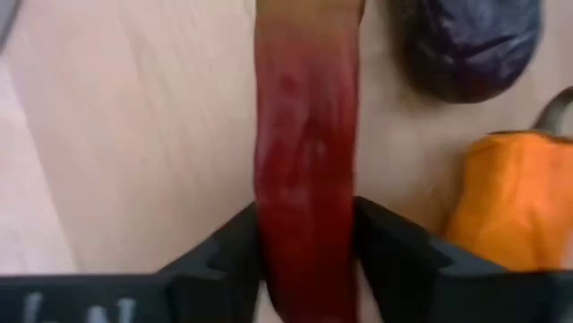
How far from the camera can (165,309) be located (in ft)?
0.116

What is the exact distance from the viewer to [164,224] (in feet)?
0.329

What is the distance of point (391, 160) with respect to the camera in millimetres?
102

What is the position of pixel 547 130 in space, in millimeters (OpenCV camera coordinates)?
(91, -11, 100)

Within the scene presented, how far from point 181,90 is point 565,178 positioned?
118mm

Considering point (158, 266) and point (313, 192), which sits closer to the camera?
point (313, 192)

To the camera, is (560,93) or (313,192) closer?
(313,192)

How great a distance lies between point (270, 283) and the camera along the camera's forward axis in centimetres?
8.5

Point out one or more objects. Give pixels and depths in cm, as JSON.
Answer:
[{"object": "carrot", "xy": [506, 197], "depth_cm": 7.8}]

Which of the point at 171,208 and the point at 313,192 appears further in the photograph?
the point at 171,208

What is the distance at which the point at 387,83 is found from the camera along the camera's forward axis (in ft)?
0.333

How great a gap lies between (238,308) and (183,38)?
0.088m

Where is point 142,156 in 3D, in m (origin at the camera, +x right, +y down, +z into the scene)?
(-0.050, -0.002, 0.101)

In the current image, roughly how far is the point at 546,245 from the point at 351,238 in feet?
0.165

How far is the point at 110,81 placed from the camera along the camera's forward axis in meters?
0.101

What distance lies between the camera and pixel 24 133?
101 mm

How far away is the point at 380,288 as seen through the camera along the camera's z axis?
84 millimetres
